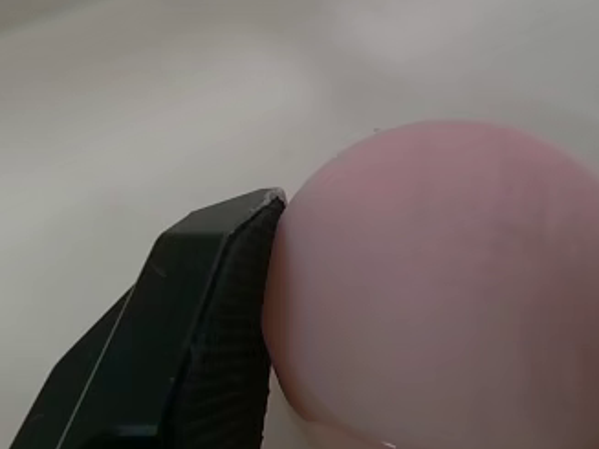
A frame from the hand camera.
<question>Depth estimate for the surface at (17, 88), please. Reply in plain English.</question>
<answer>The z-distance from the camera to the surface at (17, 88) is 15.1 centimetres.</answer>
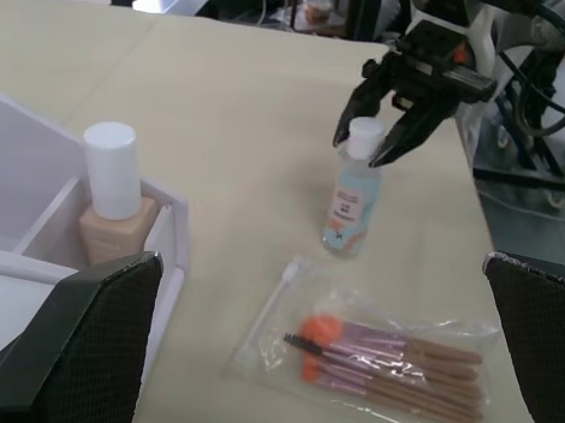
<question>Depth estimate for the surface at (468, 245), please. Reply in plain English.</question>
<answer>The z-distance from the camera to the surface at (468, 245) is 38.1 centimetres.</answer>
